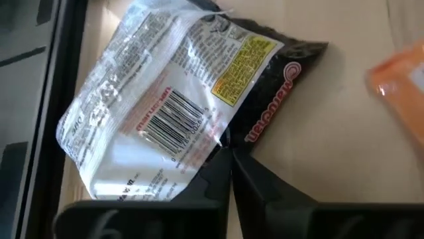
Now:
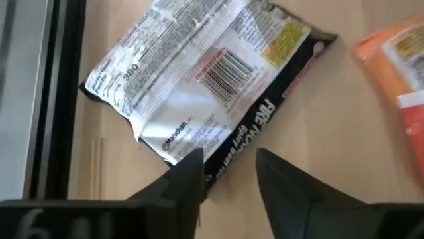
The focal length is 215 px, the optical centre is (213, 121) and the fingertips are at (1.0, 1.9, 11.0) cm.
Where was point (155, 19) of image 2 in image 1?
[100, 64]
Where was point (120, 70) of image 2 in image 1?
[71, 124]
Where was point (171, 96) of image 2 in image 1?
[111, 150]
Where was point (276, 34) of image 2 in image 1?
[230, 62]
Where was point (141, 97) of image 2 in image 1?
[84, 153]
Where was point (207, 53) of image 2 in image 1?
[147, 96]
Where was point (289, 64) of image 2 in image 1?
[248, 99]
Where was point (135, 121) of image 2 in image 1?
[84, 178]
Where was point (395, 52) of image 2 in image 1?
out of view
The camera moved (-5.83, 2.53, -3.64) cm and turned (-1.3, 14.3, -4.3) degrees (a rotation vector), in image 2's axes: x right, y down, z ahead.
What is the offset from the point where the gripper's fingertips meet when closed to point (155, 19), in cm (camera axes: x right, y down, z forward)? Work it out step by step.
Match in image 1: (100, 64)
Lens distortion: small
Without the rotation = (100, 64) rotated by (1.3, -14.3, 4.3) degrees = (24, 35)
Disparity in x = 24 - 155 = -131 px
Pixels from centre = 24 - 213 = -189 px
Depth = (focal length · move right - pixels from centre · move ahead) / disparity = (215 · (-5.83) - (-189) · (-3.64)) / (-131) = (-1253.45 - 687.96) / (-131) = -1941.41 / (-131) = 14.8 cm
Right of the camera = (x - centre x) · depth / focal length = (155 - 213) · 14.8 / 215 = -4.0 cm
Down from the camera = (y - centre y) · depth / focal length = (19 - 121) · 14.8 / 215 = -7.0 cm
From the fingertips = (right, down, depth) - fingertips = (-4.0, -7.0, 14.8) - (1.0, 1.9, 11.0) = (-5.0, -8.9, 3.8) cm
Between the fingers? no
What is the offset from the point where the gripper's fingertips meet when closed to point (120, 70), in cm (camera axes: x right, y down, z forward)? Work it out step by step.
Match in image 1: (71, 124)
Lens distortion: small
Without the rotation = (71, 124) rotated by (1.3, -14.3, 4.3) degrees = (-23, 104)
Disparity in x = -23 - 120 = -143 px
Pixels from centre = -23 - 213 = -236 px
Depth = (focal length · move right - pixels from centre · move ahead) / disparity = (215 · (-5.83) - (-236) · (-3.64)) / (-143) = (-1253.45 - 859.04) / (-143) = -2112.49 / (-143) = 14.8 cm
Right of the camera = (x - centre x) · depth / focal length = (120 - 213) · 14.8 / 215 = -6.4 cm
Down from the camera = (y - centre y) · depth / focal length = (70 - 121) · 14.8 / 215 = -3.5 cm
From the fingertips = (right, down, depth) - fingertips = (-6.4, -3.5, 14.8) - (1.0, 1.9, 11.0) = (-7.4, -5.4, 3.8) cm
Between the fingers? no
